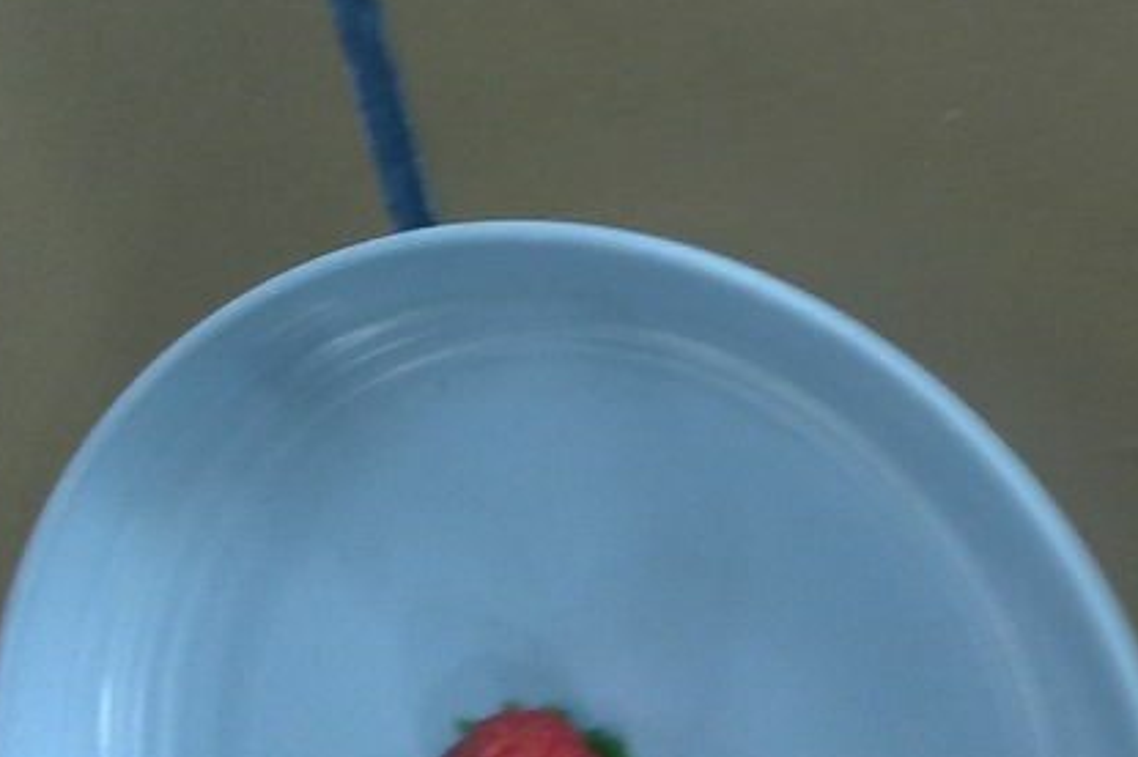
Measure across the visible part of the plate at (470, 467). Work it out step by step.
Real size ≈ 17.4 cm
Edges: (31, 543), (1076, 543)
Size in pixels = 1076 − 31 = 1045 px
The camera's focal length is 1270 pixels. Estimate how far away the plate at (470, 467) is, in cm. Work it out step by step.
Distance from the camera = focal length × real size ÷ size in pixels = 1270 × 17.4 ÷ 1045 = 21.1 cm
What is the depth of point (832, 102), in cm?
20.7
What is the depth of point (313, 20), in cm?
23.5
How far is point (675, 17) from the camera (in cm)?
21.5
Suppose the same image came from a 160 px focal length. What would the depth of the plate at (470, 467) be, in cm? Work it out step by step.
Distance from the camera = focal length × real size ÷ size in pixels = 160 × 17.4 ÷ 1045 = 2.7 cm
